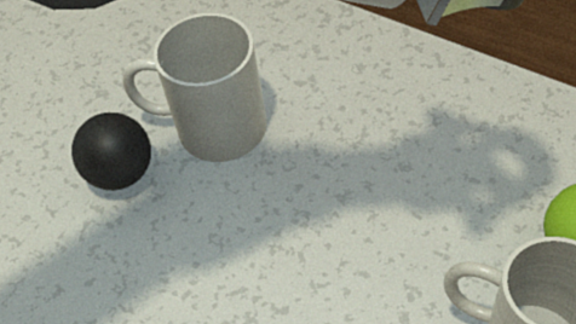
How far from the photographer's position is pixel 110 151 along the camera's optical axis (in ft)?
2.073

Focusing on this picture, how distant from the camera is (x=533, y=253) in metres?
0.514

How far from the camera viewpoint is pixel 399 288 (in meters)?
0.601

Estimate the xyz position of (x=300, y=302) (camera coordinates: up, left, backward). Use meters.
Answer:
(-0.109, -0.010, -0.601)

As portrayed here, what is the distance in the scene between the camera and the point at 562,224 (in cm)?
56.5

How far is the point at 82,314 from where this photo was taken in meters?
0.612

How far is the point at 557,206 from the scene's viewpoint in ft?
1.884

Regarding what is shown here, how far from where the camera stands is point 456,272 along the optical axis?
522 millimetres

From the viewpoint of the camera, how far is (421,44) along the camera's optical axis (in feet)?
2.467

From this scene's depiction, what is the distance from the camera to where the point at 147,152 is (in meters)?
0.654
